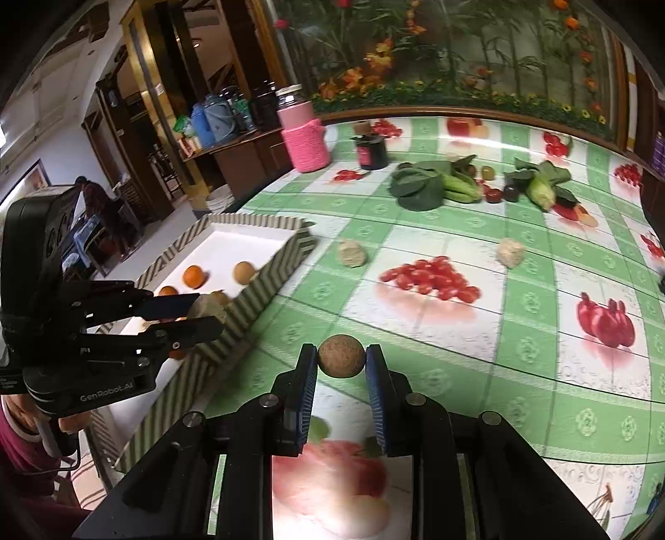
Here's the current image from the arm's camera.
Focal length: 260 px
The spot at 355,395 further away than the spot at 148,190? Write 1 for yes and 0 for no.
0
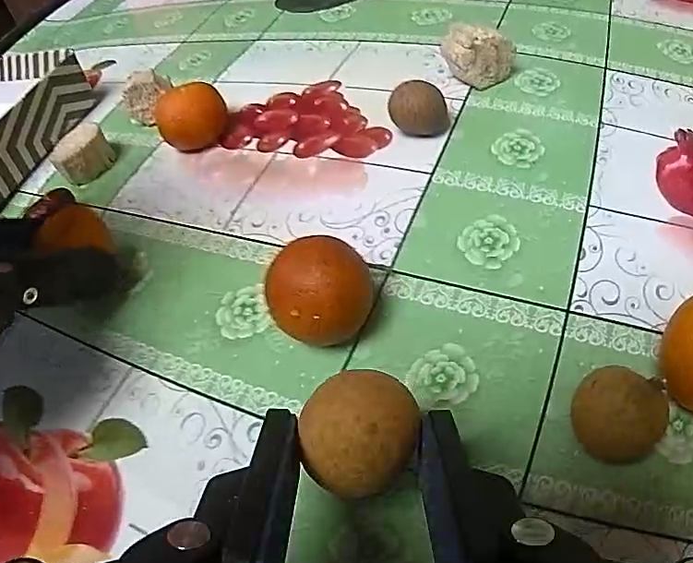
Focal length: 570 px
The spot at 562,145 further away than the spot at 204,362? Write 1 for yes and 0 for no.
1
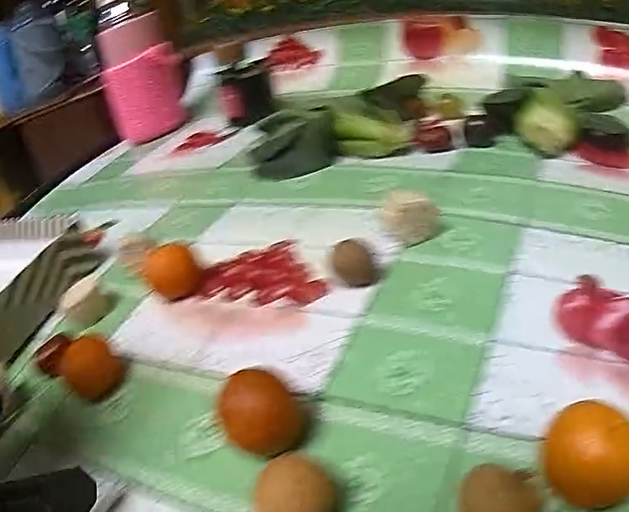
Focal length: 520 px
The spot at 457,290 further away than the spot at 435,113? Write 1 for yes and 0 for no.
0
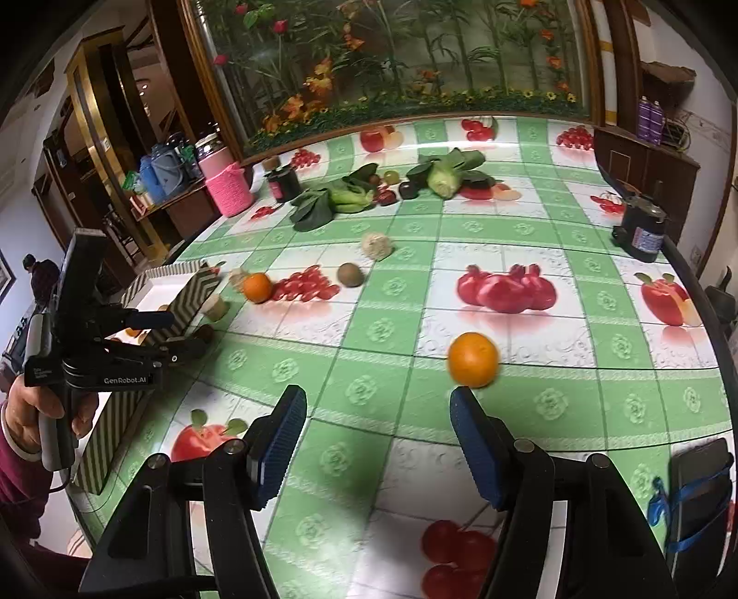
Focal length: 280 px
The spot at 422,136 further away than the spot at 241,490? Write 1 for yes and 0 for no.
1
